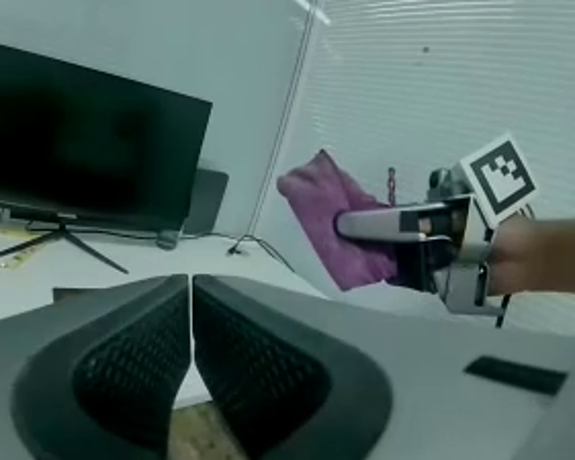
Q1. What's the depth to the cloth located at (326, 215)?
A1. 31.7 cm

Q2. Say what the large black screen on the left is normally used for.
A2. Displaying a computer's output

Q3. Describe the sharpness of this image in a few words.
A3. Soft and slightly blurry

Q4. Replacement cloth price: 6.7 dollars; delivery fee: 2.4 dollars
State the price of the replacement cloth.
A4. The replacement cloth costs 6.7 dollars.

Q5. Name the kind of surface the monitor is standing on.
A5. A white desk or tabletop

